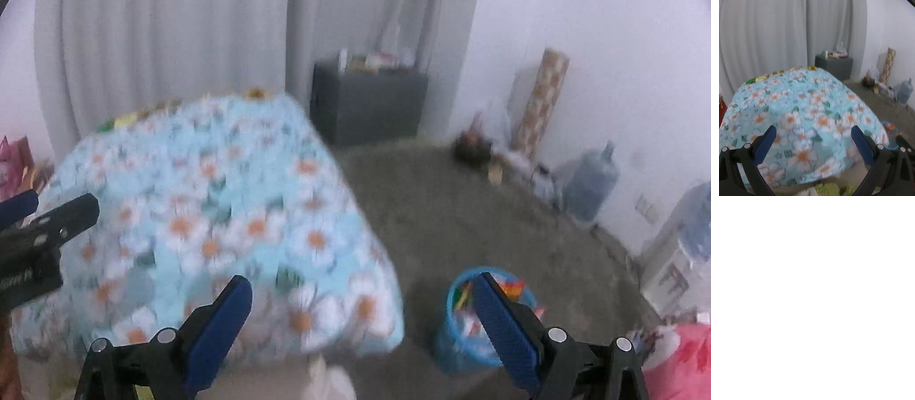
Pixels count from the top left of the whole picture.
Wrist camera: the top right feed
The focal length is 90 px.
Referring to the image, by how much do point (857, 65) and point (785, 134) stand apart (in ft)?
5.47

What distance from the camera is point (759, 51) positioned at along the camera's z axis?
0.94 meters

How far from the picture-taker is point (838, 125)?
9.69 inches

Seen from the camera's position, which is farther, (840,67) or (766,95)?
(840,67)

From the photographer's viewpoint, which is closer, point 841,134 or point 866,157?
point 866,157

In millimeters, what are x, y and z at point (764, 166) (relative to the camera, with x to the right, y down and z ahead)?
(-114, 151, 140)

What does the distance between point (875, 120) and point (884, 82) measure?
1650mm

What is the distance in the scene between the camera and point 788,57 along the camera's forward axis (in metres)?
1.18

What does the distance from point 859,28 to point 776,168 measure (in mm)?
1861

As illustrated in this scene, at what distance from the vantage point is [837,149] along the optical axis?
0.598ft

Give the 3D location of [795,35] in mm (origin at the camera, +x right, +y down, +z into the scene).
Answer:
(-259, -803, 968)

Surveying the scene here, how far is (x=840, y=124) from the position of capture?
9.78 inches

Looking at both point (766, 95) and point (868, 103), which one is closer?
point (766, 95)

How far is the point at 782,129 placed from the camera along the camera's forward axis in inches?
9.00

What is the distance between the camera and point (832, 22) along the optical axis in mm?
1133

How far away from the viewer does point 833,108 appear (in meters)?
0.30

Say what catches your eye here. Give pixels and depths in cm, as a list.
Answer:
- dark grey cabinet (833, 68): 130.6 cm
- blue flowered cloth (797, 108): 29.5 cm

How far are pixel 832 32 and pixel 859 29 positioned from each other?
48.3 cm
